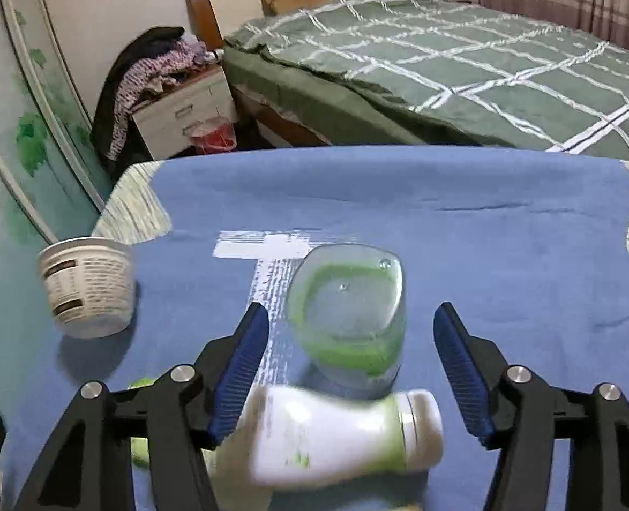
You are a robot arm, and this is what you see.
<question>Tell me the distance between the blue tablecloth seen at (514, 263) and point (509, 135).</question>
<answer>520 mm</answer>
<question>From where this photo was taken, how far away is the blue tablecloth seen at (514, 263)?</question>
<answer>193 mm</answer>
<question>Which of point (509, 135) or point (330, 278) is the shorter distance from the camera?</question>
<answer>Point (330, 278)</answer>
